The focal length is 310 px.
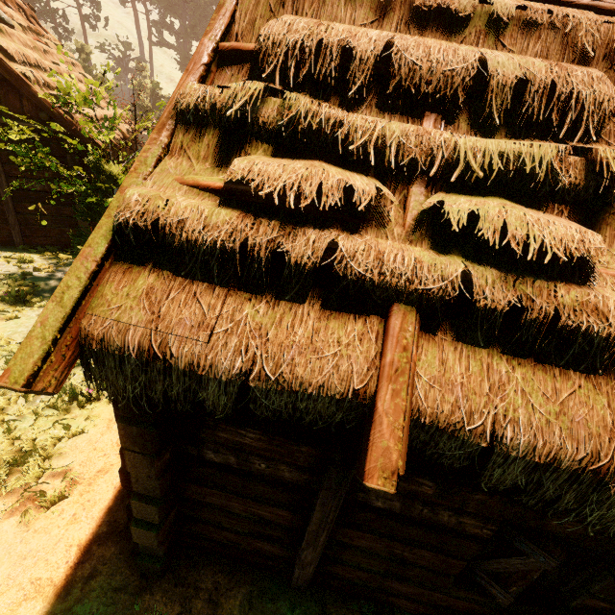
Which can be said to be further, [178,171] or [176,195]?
[178,171]

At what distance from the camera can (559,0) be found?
2844 mm

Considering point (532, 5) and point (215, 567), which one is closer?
point (532, 5)

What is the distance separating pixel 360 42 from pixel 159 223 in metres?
2.18

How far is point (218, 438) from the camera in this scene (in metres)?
2.78

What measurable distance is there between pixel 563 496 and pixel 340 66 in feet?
11.8

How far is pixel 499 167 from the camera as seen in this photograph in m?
2.25

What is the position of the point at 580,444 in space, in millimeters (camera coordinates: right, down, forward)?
(1570, 786, 1766)

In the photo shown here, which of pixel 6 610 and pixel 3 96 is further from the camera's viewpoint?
pixel 3 96

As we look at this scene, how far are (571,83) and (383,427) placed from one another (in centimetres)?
299

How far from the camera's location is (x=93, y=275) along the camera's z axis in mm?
1987

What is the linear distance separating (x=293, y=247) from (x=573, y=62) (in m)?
2.94

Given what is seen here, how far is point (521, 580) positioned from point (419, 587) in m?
1.06

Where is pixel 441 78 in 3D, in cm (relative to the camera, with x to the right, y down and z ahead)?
(107, -183, 245)

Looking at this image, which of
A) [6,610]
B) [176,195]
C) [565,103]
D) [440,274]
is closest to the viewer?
[440,274]

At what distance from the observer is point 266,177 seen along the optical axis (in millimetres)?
2033

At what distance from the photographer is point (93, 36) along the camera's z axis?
71062 mm

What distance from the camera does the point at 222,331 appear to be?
195 centimetres

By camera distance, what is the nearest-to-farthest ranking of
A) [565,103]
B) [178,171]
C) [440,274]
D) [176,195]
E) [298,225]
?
[440,274] < [298,225] < [176,195] < [178,171] < [565,103]

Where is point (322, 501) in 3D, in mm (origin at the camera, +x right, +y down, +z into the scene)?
(137, 1781, 2828)

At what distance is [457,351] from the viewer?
76.5 inches

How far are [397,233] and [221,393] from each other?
1608 millimetres

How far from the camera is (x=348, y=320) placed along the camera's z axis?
1987mm
